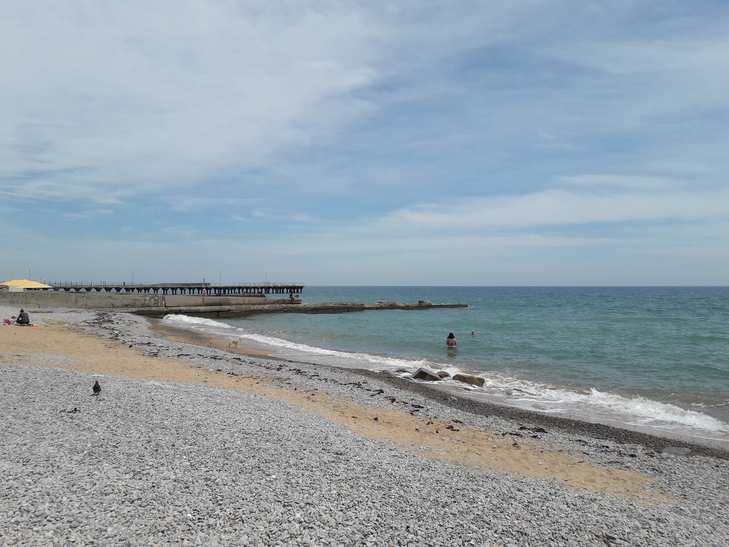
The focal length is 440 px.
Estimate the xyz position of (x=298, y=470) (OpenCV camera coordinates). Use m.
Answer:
(-0.93, 2.78, 6.19)

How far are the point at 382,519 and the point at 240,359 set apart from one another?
14168mm

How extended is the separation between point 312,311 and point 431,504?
158 ft

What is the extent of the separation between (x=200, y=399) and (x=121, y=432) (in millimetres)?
2750

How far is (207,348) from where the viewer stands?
21000 mm

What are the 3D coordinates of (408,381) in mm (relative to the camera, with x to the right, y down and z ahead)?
(1557, 3776, 15359)

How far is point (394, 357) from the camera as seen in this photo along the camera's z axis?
70.4 ft

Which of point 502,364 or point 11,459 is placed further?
point 502,364

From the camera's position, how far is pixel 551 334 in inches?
1176

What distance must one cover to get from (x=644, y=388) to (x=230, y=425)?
543 inches

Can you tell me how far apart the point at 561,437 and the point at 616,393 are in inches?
239

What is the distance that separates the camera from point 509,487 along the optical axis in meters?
6.39

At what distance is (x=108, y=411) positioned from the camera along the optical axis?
807 cm

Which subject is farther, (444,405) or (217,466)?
(444,405)

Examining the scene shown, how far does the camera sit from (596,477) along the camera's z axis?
24.1 ft

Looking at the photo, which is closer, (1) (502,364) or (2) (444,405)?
(2) (444,405)

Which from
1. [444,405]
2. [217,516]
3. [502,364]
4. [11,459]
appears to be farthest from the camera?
[502,364]

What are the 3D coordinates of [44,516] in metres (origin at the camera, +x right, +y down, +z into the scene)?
(-3.34, 2.53, 4.57)

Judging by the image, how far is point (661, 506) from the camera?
6301 mm

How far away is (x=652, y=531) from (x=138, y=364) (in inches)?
568

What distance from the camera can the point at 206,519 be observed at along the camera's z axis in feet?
15.7

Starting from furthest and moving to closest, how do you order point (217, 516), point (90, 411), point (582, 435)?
point (582, 435) → point (90, 411) → point (217, 516)

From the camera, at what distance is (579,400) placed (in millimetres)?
13500
